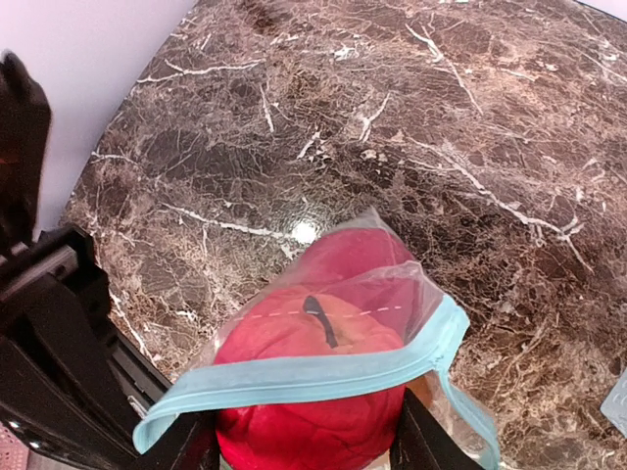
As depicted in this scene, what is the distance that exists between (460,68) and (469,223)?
0.620 ft

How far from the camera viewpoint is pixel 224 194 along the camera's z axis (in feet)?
1.268

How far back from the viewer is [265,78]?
1.373ft

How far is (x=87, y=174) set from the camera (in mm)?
515

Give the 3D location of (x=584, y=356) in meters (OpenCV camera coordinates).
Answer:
(0.250, 0.108, 0.214)

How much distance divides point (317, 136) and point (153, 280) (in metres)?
0.267

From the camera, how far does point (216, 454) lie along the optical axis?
83mm

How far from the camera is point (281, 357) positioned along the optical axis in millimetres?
77

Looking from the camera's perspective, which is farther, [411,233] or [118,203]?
[118,203]

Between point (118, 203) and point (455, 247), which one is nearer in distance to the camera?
point (455, 247)

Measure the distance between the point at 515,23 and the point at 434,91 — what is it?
17.3 cm

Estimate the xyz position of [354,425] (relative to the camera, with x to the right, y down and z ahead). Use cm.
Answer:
(1.2, 4.5, 7.0)

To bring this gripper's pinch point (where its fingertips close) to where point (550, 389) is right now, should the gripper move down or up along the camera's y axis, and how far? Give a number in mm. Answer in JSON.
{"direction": "down", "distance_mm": 83}

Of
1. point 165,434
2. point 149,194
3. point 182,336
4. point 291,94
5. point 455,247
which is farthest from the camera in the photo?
point 149,194

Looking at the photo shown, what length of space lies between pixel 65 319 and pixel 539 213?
1.143ft

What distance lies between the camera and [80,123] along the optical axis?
0.505 meters

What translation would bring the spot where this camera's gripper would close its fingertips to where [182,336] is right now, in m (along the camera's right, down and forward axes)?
(-0.140, 0.063, 0.263)

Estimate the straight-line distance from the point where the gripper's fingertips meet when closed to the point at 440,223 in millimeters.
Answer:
245

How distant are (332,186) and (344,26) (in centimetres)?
24.5

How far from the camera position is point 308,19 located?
1.402 ft

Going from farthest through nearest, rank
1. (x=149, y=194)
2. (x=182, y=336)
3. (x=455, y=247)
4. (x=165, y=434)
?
(x=149, y=194)
(x=182, y=336)
(x=455, y=247)
(x=165, y=434)

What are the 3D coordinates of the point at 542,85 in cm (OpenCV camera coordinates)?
(26.8, -16.9, 28.7)

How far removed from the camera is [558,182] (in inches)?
10.25

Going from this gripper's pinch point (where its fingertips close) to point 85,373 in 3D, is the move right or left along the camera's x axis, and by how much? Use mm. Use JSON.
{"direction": "left", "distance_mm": 67}

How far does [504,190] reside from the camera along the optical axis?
28.0 centimetres

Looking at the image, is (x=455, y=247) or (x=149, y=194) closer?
(x=455, y=247)
